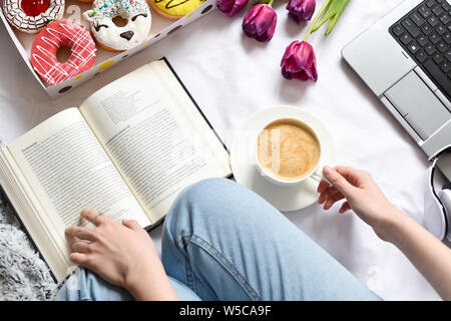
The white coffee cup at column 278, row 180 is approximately 3.6 inches in width.
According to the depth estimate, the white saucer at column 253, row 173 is 38.0 inches from the camera.
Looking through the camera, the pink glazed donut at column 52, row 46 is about 37.7 inches away.
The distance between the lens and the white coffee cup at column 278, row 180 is 36.4 inches.
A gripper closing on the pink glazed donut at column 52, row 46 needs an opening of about 3.6 inches.
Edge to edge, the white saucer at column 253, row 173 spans 5.8 inches.
